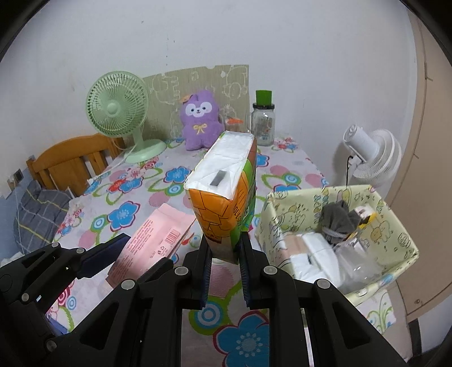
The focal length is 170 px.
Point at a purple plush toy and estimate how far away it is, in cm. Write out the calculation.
Position in the image: (200, 123)
Endpoints: (182, 125), (219, 115)
Apparent size = sqrt((219 - 182)^2 + (125 - 115)^2) = 38 px
Real size ≈ 12.7 cm
Depth = focal length * real size / apparent size = 170 * 12.7 / 38 = 56.8 cm
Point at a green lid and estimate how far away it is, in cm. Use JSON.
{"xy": [263, 98], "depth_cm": 46.9}
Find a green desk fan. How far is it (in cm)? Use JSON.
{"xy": [117, 109], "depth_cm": 38.2}
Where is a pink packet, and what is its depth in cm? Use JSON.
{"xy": [154, 240], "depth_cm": 12.8}
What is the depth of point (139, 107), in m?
0.414
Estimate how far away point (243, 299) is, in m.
0.200
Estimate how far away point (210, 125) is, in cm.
53.6
